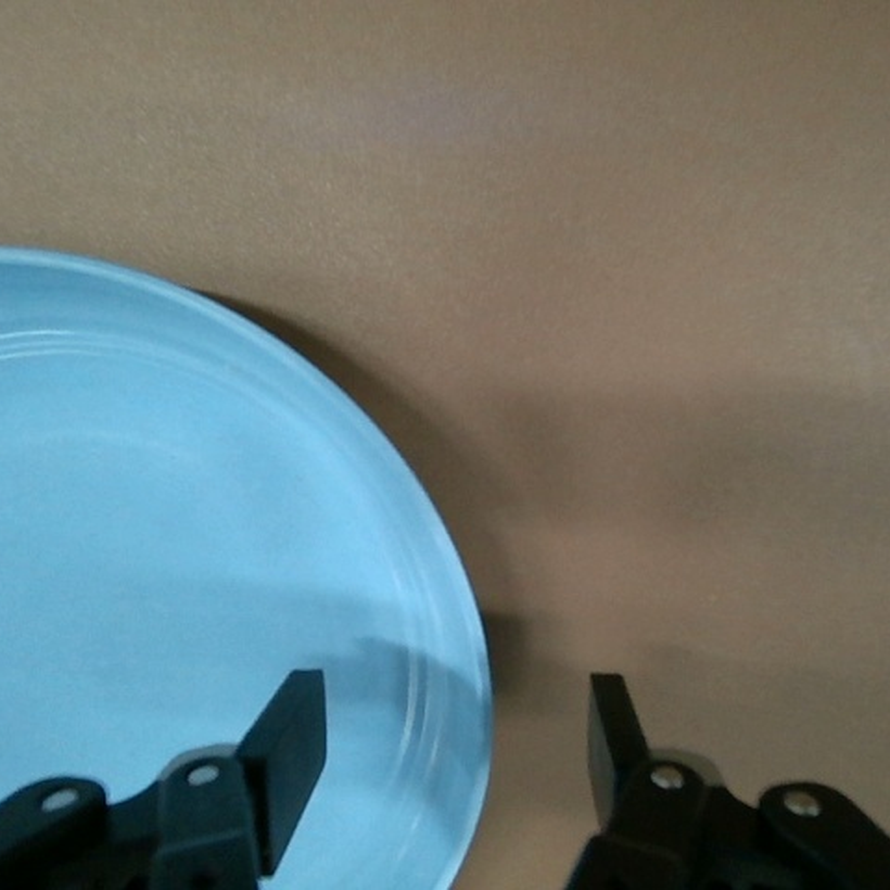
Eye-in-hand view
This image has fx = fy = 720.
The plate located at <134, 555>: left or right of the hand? Left.
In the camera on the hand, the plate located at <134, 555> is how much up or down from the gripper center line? 32 millimeters up.
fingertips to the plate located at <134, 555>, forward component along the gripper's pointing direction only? Roughly 14 millimeters.
